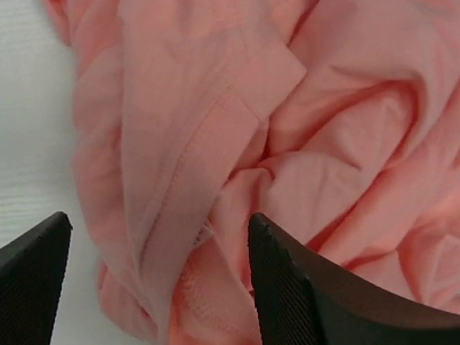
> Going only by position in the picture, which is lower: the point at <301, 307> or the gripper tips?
the point at <301, 307>
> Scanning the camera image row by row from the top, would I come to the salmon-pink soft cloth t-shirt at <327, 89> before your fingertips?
yes
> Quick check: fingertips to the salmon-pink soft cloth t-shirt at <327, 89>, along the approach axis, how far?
7.0 centimetres
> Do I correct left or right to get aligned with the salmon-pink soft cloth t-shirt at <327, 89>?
right
